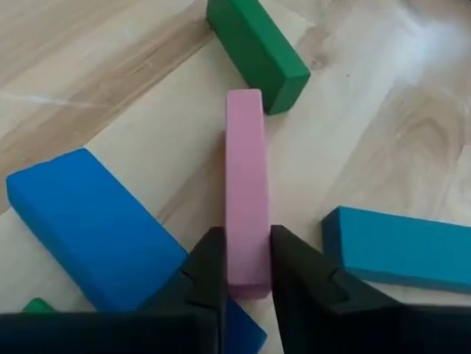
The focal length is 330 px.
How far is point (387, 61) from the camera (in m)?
0.153
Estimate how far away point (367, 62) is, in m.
0.150
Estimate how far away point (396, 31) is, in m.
0.164
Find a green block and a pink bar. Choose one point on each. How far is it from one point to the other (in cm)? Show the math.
Green block: pixel (258, 62), depth ≈ 12.4 cm
Pink bar: pixel (247, 193), depth ≈ 9.3 cm
Difference across the image ≈ 4.9 cm
Depth difference = 12.4 − 9.3 = 3.1 cm
Total distance = √(difference across the image² + depth difference²) = √(4.9² + 3.1²) = 5.8 cm
